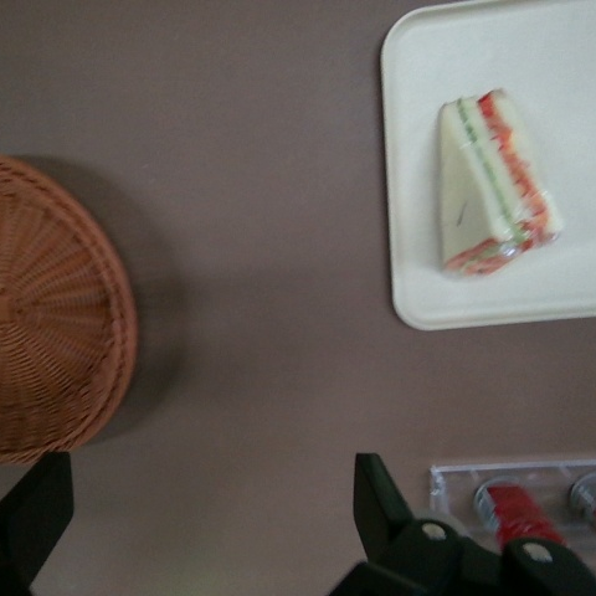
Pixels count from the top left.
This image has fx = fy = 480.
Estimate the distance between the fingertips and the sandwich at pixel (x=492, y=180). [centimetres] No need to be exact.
31 centimetres

